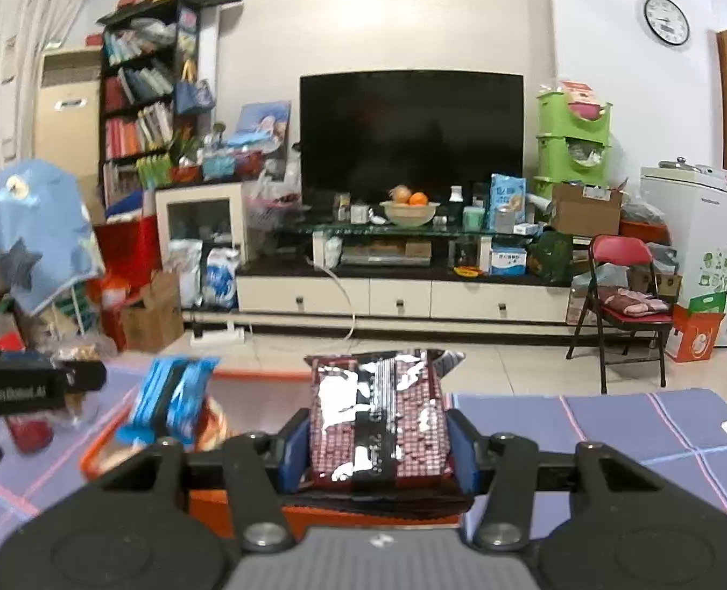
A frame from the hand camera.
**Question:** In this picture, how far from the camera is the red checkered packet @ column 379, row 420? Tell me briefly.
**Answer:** Approximately 12 cm.

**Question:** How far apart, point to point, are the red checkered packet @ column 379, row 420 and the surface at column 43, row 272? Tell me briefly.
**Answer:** Close to 146 cm.

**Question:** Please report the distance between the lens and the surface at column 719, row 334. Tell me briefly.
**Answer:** 140 cm.

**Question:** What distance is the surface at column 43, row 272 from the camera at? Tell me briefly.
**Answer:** 106 cm.

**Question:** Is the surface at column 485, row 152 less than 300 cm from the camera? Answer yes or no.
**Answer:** Yes.

